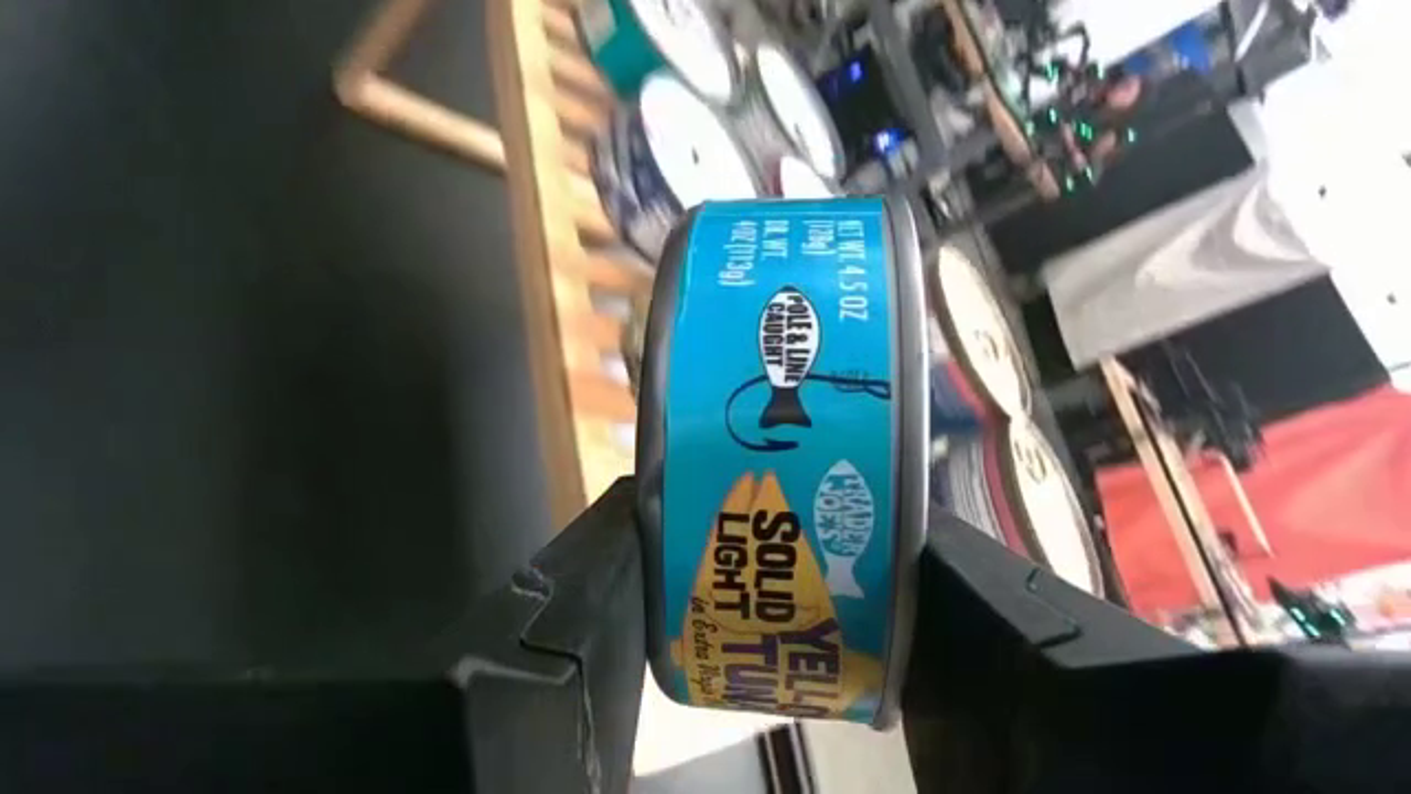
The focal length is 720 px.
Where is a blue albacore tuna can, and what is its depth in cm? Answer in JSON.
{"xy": [781, 400], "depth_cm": 8.5}
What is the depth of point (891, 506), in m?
0.083
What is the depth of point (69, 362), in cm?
28.1
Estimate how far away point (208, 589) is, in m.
0.287
